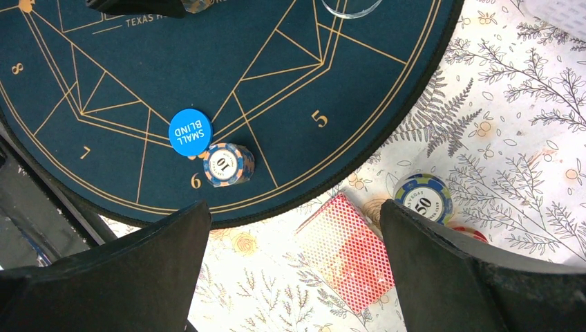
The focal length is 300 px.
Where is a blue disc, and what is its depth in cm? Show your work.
Location: (190, 127)
Opposite edges: (174, 148), (206, 117)
Apparent size = √((206 - 174)² + (148 - 117)²) = 45 px
Real size ≈ 4.9 cm
Depth = focal length · real size / apparent size = 300 · 4.9 / 45 = 32.7 cm
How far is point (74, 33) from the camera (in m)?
0.349
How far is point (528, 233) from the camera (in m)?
0.259
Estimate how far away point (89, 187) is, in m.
0.353
